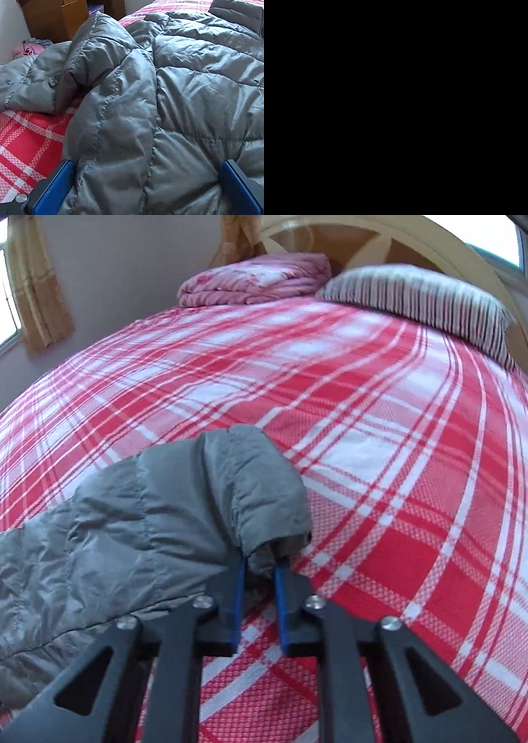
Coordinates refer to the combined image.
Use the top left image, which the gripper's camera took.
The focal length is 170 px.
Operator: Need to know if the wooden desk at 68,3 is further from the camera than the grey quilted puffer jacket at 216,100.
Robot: yes
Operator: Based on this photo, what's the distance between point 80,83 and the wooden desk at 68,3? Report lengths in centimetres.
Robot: Around 140.3 centimetres, point to point.
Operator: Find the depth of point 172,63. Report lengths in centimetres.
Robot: It's about 15.7 centimetres away.
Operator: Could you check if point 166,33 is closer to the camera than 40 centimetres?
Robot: yes
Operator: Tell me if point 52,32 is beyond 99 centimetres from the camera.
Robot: yes
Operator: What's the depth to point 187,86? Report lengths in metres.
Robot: 0.132 metres.
